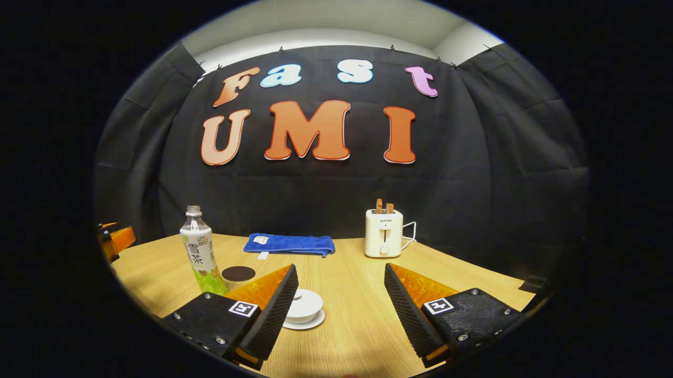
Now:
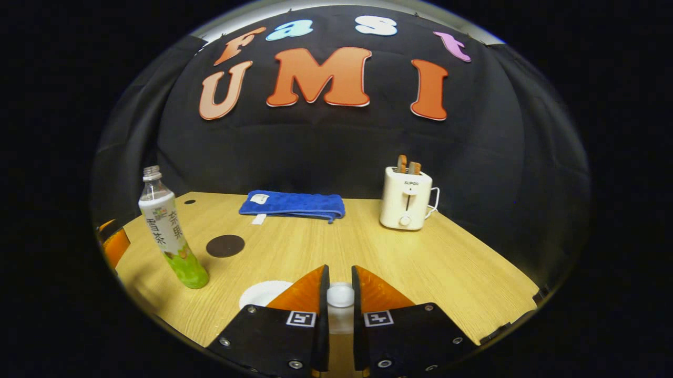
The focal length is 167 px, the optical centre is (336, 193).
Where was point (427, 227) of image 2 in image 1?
[406, 253]
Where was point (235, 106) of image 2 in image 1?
[235, 155]
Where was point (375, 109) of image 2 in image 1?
[354, 160]
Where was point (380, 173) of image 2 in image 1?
[362, 215]
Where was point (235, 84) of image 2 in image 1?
[235, 133]
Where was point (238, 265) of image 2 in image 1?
hidden
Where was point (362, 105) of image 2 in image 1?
[343, 158]
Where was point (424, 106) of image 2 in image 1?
[395, 152]
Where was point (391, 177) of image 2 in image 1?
[370, 217]
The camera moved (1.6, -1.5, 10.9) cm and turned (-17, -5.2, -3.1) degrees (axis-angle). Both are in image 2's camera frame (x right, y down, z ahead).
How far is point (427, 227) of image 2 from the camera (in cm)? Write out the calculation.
Same point in image 1: (406, 253)
Lens distortion: too large to triangulate
Estimated depth ≈ 43.2 cm
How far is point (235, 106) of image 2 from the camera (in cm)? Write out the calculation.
Same point in image 1: (235, 155)
Lens distortion: too large to triangulate
Estimated depth ≈ 49.8 cm
